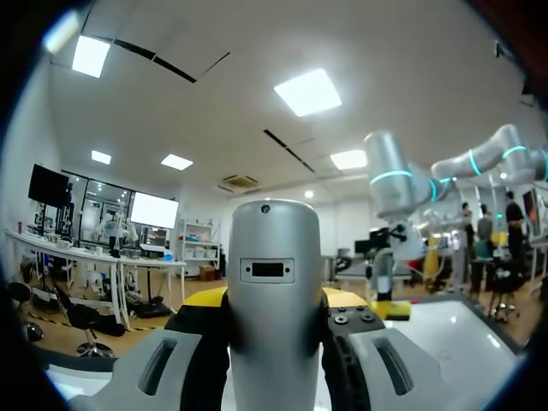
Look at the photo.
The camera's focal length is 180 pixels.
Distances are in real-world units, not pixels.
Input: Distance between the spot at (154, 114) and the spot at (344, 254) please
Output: 502 cm
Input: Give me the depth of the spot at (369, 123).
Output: 216 cm
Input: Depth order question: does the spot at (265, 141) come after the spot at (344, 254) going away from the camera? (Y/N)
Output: N
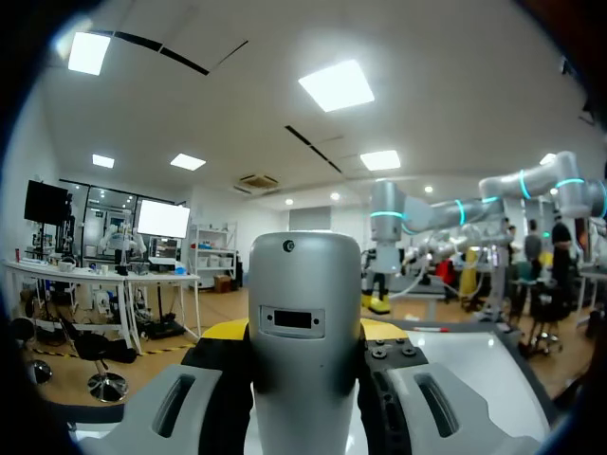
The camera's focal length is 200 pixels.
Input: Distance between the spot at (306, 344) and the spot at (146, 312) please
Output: 291 cm
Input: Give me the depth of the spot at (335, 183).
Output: 440 cm
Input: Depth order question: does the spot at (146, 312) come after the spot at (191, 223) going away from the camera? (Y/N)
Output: N
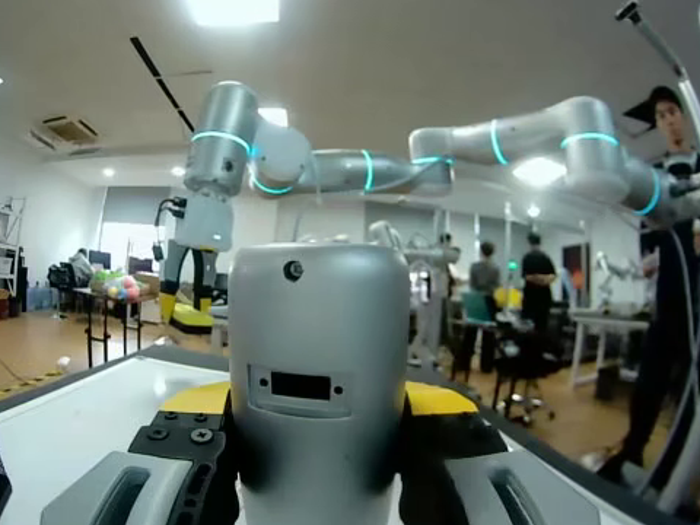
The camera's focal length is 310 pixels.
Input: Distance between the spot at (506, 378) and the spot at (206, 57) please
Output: 341 cm
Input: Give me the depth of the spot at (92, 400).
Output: 26 cm
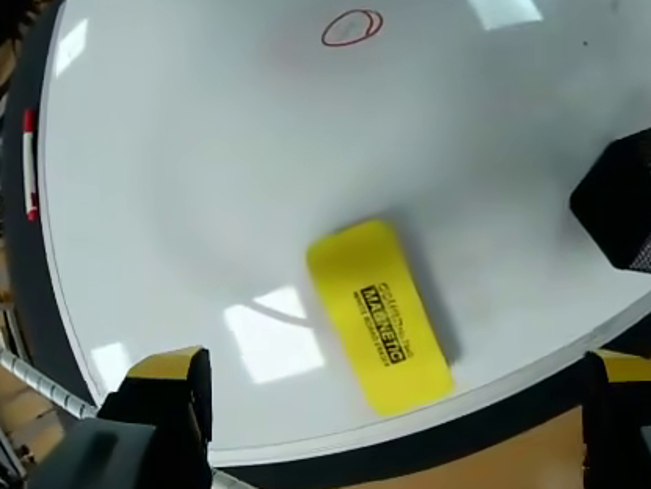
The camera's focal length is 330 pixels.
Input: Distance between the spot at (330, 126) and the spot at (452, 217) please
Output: 9 cm
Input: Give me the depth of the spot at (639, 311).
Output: 16 cm
